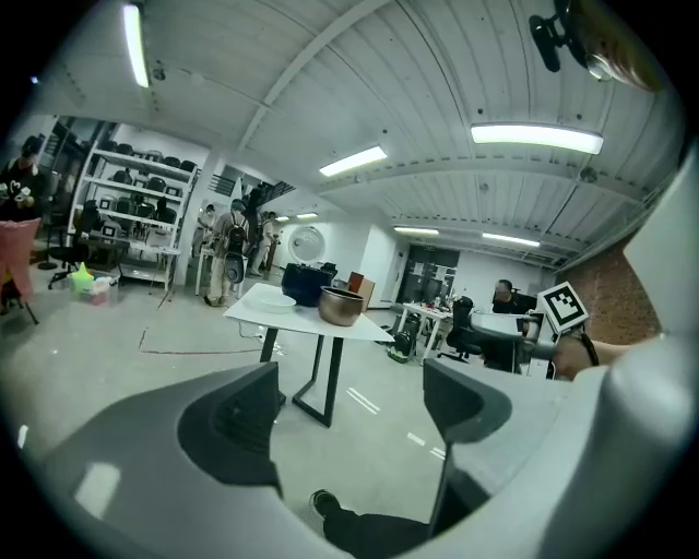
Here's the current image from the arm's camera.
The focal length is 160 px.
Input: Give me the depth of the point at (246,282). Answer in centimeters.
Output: 326.9 cm
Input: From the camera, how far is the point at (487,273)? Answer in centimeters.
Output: 405.1 cm
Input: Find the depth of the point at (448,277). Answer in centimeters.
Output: 456.5 cm
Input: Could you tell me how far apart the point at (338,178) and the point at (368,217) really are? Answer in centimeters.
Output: 140.2 cm
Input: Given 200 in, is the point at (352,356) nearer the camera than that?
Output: Yes
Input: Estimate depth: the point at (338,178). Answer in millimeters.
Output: 3212 mm
